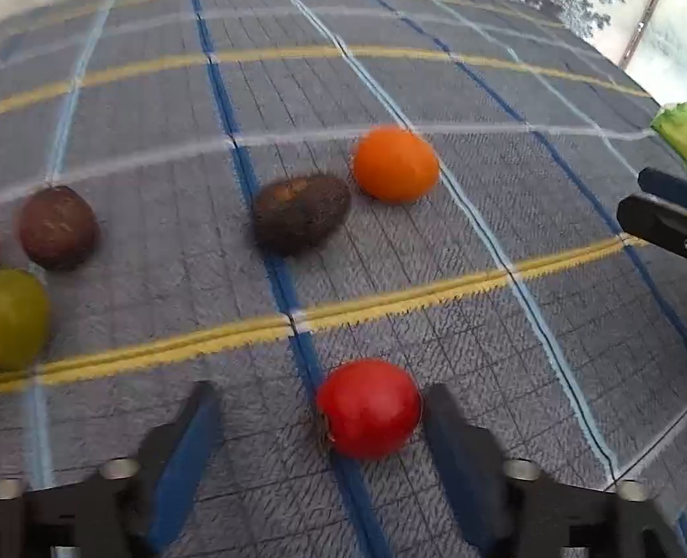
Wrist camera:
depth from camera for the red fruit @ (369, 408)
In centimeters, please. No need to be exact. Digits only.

11

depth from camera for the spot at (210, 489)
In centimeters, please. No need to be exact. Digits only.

11

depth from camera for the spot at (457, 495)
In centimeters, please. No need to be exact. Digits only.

8

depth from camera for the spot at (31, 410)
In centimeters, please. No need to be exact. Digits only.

11

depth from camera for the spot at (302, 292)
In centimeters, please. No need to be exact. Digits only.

16

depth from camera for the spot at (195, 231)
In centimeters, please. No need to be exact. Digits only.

16

